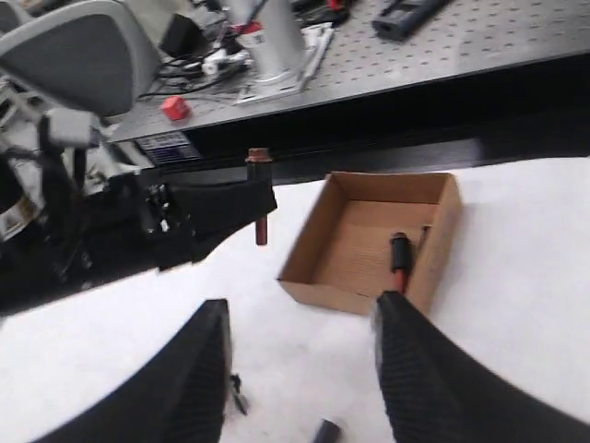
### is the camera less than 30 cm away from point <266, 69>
no

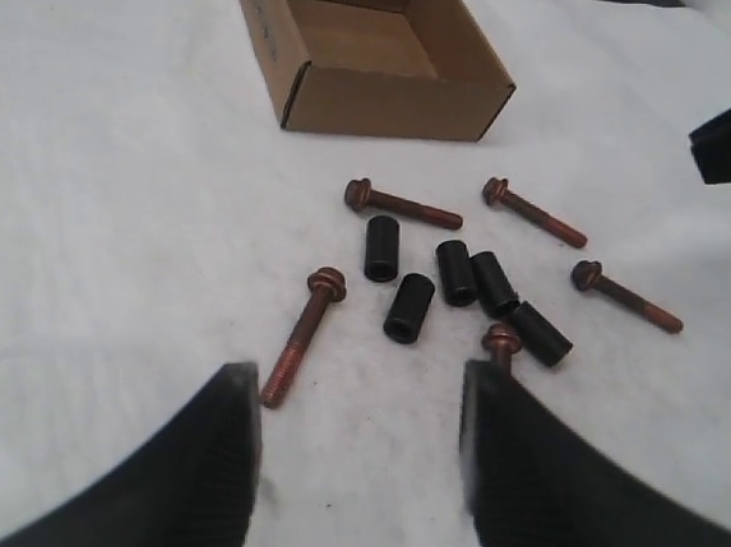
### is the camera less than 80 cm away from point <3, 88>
yes

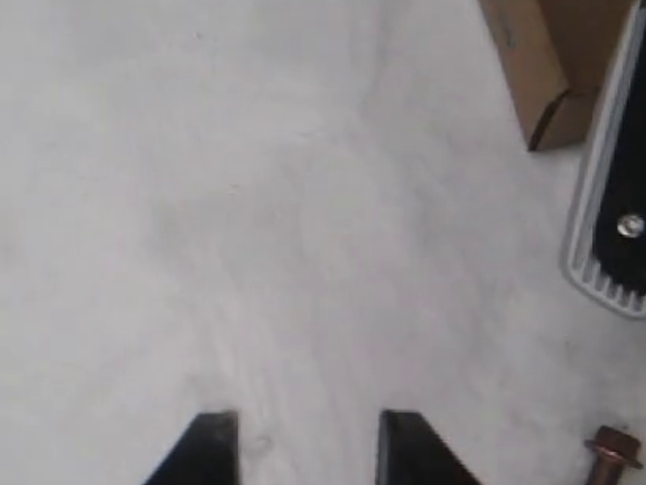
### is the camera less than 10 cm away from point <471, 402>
no

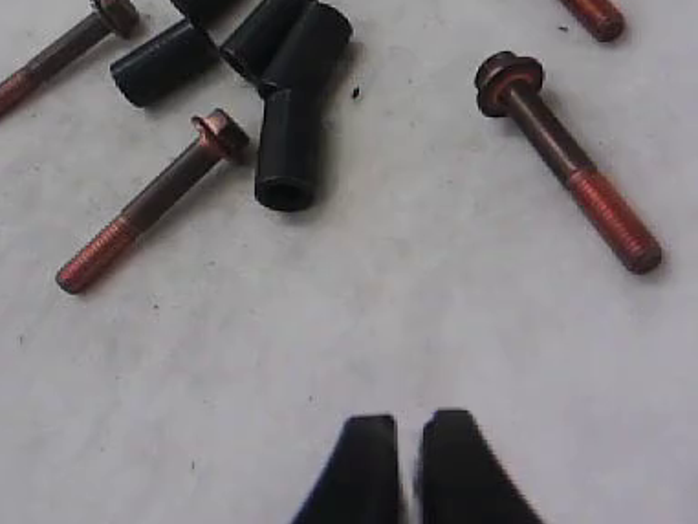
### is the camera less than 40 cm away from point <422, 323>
yes

